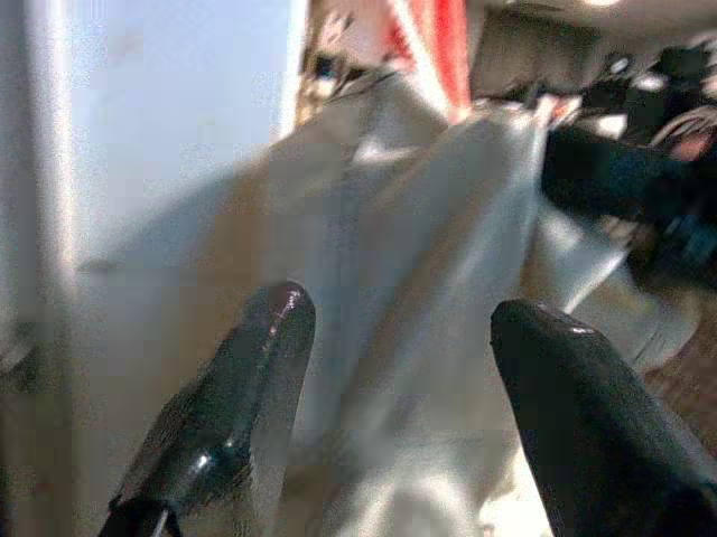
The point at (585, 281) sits 0.145 metres from the camera.
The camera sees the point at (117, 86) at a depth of 0.275 metres.
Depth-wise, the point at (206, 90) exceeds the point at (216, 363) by 0.215 metres.
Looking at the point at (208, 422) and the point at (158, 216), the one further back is the point at (158, 216).
